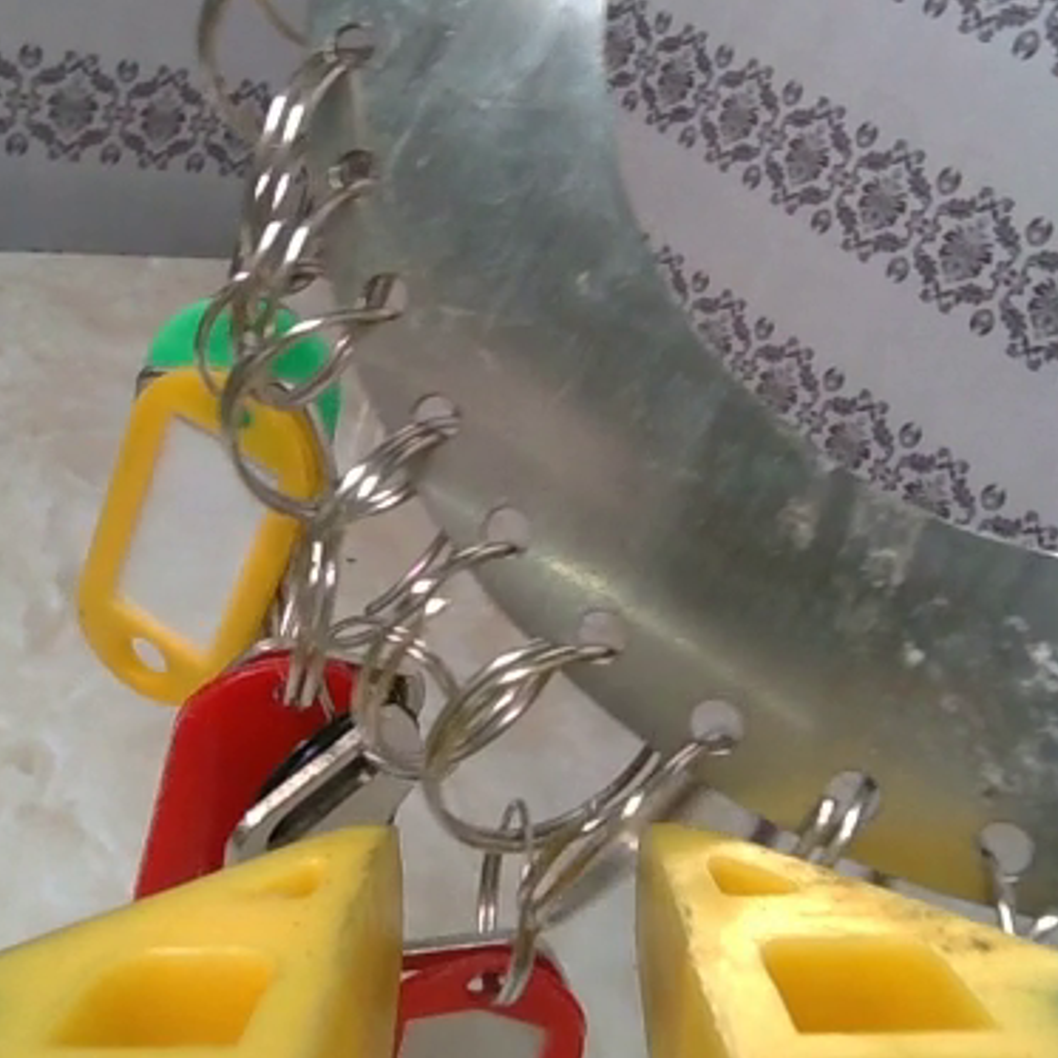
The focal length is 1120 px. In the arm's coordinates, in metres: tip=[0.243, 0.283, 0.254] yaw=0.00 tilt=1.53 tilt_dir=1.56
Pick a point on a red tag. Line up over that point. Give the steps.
Red tag: pixel (236, 736)
Where the gripper would land: below the picture
Offset right in the picture ≈ -0.026 m
Offset up in the picture ≈ 0.022 m
Picture right, in the arm's axes = (cos(yaw), sin(yaw)) = (cos(0.00), sin(0.00)) = (1.000, 0.000)
Picture up, in the arm's axes = (-sin(yaw), cos(yaw)) = (0.000, 1.000)
Move = offset right × picture right + offset up × picture up = -0.026 × (1.000, 0.000) + 0.022 × (0.000, 1.000) = (-0.026, 0.022) m
New position = tip + move = (0.243, 0.283) + (-0.026, 0.022) = (0.217, 0.305) m
Distance to move = √((-0.026)² + 0.022²) = 0.034 m
Already lined up (within 0.02 m)? 0.034 ≥ 0.02, so no
